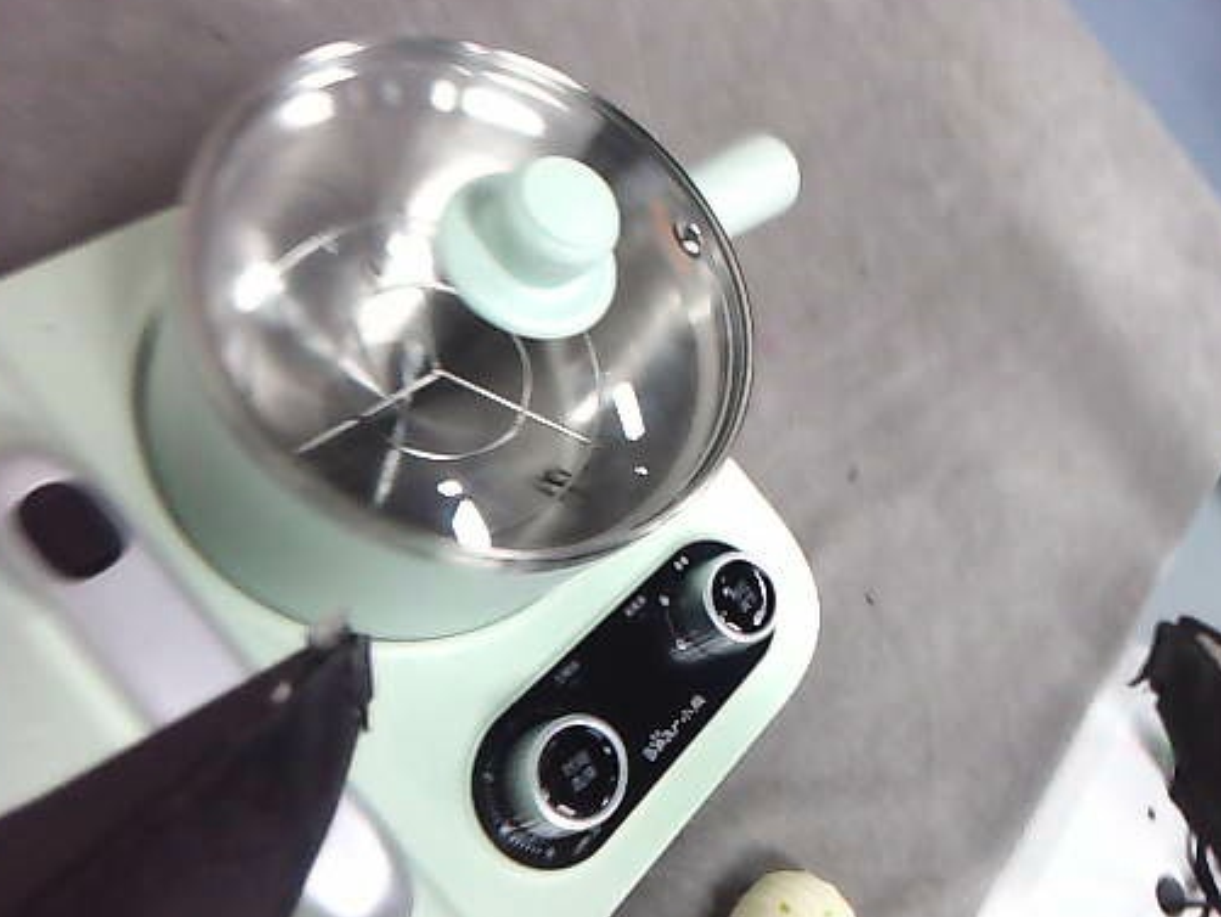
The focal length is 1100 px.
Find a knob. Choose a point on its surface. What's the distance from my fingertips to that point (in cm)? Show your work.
Where the fingertips would meet: at (773, 658), depth ≈ 12.3 cm
Knob: at (565, 779), depth ≈ 32.6 cm
Ahead = object depth − fingertip depth = 32.6 − 12.3 = 20.3 cm
Right of the fingertips ≈ -6.0 cm
Down from the fingertips ≈ 8.4 cm
Distance = √(ahead² + right² + down²) = √(20.3² + (-6.0)² + 8.4²) = 22.8 cm
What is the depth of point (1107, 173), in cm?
78.4
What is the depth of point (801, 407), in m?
0.539
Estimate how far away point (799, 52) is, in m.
0.651
